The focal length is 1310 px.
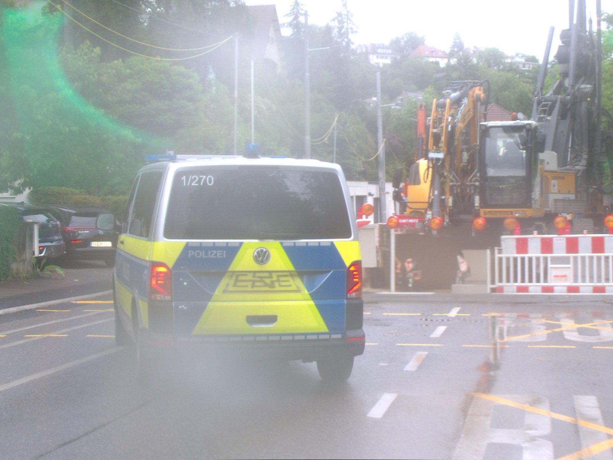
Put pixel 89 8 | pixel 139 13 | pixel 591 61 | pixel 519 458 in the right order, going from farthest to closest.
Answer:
pixel 591 61, pixel 89 8, pixel 139 13, pixel 519 458

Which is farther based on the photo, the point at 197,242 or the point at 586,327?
the point at 586,327

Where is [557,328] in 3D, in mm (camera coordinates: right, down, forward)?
(3113, 1213, 16270)

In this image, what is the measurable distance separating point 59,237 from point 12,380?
17536 millimetres

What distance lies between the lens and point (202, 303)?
10.1 m

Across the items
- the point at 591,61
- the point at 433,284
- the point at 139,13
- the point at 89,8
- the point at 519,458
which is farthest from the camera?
the point at 591,61

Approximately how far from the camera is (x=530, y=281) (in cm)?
2482

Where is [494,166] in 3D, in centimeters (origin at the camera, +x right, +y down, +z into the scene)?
(361, -121, 2516)

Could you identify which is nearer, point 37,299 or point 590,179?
point 37,299

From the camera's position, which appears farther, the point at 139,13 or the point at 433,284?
the point at 139,13

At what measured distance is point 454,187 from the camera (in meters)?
23.1

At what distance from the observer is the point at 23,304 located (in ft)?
64.6

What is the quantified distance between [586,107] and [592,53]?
2.25m

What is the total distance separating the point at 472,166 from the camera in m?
26.2

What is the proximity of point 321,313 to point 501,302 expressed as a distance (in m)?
10.9

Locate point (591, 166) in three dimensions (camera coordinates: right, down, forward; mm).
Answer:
(10530, -2306, 48329)

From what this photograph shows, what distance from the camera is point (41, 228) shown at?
26182mm

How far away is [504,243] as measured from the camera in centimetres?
2437

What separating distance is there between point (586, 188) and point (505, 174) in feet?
76.7

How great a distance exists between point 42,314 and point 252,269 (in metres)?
9.52

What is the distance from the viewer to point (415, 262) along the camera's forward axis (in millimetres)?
21444

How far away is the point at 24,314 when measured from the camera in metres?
18.9

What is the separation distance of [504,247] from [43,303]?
8800 mm
